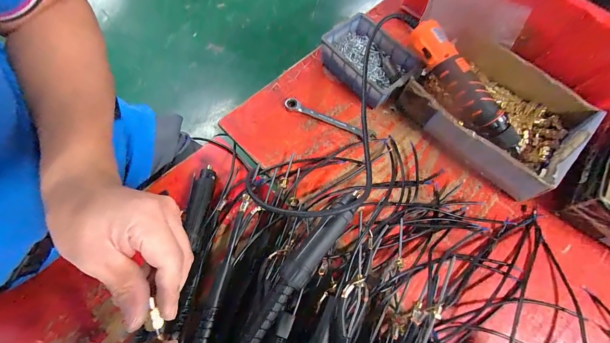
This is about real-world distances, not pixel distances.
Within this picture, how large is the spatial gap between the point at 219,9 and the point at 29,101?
1.57 m

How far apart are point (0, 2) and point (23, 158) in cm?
13.7

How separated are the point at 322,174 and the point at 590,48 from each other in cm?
41.4

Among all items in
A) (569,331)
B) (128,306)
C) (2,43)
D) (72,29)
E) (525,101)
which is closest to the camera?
(128,306)

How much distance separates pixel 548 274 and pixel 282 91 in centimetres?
47.2

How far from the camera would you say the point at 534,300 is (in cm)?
35.4

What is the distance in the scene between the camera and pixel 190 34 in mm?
1648

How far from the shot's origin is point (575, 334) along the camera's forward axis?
342 millimetres

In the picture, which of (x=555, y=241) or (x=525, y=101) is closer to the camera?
(x=555, y=241)

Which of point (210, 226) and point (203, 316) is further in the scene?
point (210, 226)

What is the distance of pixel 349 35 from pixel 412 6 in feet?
0.60

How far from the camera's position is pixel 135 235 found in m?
0.20

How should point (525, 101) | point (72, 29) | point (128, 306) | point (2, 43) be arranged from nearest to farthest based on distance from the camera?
point (128, 306) → point (2, 43) → point (72, 29) → point (525, 101)

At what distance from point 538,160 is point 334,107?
0.32 meters

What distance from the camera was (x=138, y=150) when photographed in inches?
16.51

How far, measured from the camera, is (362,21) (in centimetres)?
45.2

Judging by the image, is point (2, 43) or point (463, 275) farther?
point (463, 275)

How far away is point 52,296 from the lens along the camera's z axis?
328mm

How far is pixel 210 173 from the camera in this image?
377 mm

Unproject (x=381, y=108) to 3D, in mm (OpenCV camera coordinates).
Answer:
(130, -106, 456)

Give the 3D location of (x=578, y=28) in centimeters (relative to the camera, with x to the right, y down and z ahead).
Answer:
(37.7, -19.7, 37.1)

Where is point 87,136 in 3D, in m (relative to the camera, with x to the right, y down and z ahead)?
(-0.226, -0.036, 0.280)

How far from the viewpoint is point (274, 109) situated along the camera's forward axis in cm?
44.4
